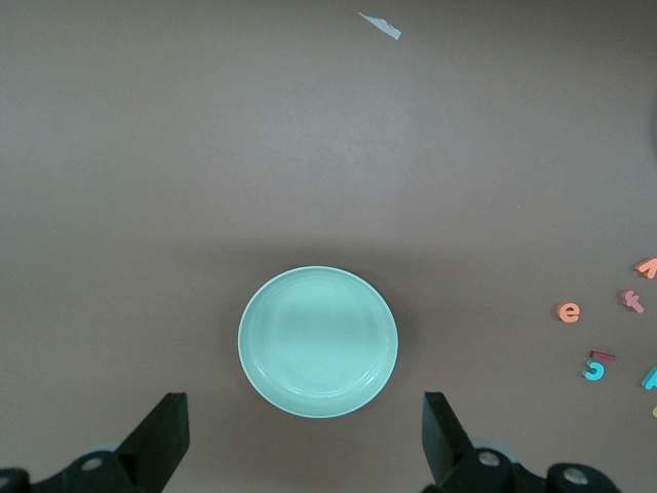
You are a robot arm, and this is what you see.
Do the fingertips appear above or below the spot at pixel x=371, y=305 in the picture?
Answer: Below.
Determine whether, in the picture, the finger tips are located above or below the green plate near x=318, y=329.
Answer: Below.
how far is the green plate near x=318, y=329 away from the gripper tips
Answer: About 34.8 centimeters.
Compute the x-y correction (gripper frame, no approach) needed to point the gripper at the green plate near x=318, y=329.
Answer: 0.7 centimeters left, 6.8 centimeters down.
